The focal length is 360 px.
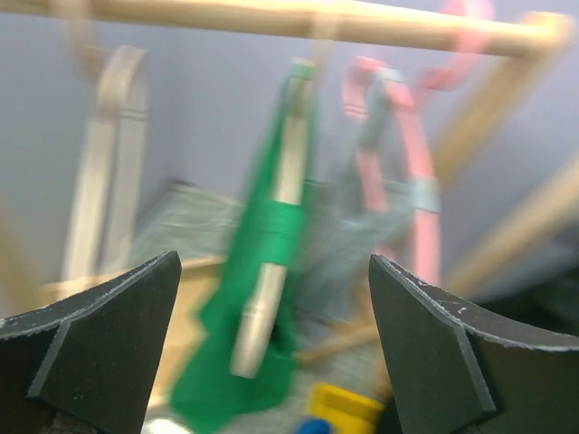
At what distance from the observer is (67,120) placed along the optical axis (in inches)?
18.35

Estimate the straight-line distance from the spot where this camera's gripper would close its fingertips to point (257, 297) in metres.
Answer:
0.113

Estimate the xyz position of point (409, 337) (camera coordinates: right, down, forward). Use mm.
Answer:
(35, 34, 102)

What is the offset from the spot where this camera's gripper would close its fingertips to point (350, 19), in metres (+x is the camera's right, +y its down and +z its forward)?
(0.053, -0.167, 0.114)

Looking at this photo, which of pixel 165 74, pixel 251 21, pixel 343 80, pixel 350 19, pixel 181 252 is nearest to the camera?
pixel 251 21

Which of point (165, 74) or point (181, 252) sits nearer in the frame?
point (165, 74)

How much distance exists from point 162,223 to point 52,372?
74.3 cm

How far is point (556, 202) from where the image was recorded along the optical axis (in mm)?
412

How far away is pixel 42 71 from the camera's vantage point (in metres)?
0.400

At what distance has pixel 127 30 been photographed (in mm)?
496

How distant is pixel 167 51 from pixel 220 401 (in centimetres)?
58.5

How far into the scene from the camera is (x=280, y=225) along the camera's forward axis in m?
0.266

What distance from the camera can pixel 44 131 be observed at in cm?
44.0

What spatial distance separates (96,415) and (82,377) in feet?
0.045

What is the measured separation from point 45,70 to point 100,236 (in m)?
0.348

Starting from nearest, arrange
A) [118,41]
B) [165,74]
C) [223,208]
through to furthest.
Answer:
[118,41], [165,74], [223,208]

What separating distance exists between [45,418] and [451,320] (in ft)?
0.292

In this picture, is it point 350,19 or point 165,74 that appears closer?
point 350,19

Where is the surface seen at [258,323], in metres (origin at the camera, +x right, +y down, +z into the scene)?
(-0.021, 0.073, 0.250)

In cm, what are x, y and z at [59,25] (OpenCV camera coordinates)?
(-25.8, -21.8, 39.4)

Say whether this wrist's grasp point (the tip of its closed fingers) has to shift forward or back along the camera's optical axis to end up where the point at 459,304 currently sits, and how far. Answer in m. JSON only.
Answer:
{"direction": "back", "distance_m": 0.058}

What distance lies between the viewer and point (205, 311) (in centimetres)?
59.3

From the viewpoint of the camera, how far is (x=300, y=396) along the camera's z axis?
623mm

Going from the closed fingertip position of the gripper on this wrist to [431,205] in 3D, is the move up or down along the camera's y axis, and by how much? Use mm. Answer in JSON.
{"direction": "up", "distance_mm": 30}

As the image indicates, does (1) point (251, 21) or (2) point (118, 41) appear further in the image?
(2) point (118, 41)

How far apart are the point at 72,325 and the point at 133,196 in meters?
0.702

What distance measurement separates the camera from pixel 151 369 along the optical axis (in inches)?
4.72
